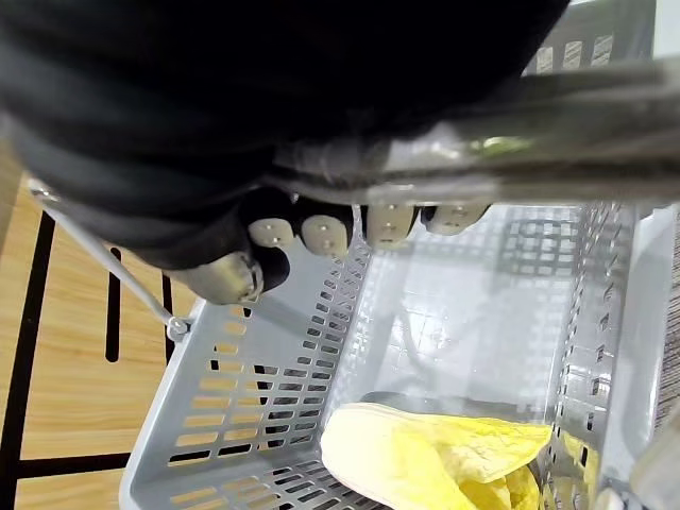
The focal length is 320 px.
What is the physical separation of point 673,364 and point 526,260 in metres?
0.209

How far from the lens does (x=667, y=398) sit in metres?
0.118

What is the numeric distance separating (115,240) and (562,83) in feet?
0.283

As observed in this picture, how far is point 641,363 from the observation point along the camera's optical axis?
10.0cm

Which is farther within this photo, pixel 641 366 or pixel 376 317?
pixel 376 317

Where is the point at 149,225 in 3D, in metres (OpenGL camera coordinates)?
(-0.036, 0.008, -0.064)

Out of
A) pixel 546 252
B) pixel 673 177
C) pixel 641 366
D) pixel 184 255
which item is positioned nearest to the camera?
pixel 673 177

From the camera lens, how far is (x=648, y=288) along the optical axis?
10.4 cm

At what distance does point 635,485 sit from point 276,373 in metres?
0.240

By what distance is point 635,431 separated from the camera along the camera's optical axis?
9.5 cm

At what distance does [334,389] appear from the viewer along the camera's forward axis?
35.9 cm

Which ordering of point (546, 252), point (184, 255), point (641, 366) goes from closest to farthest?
point (184, 255)
point (641, 366)
point (546, 252)

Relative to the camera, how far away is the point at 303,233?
89mm

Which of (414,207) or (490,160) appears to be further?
(414,207)

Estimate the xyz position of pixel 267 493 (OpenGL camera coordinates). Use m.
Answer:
(-0.049, -0.171, -0.242)

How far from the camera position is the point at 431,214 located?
0.285 ft

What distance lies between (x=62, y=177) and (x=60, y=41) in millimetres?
24

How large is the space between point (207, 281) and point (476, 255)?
317mm

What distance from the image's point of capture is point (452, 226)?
0.090m

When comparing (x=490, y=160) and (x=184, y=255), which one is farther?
(x=184, y=255)

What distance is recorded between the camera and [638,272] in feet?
0.351

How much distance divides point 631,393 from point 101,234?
15.3 cm

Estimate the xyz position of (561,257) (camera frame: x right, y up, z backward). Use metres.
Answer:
(0.234, 0.009, -0.327)
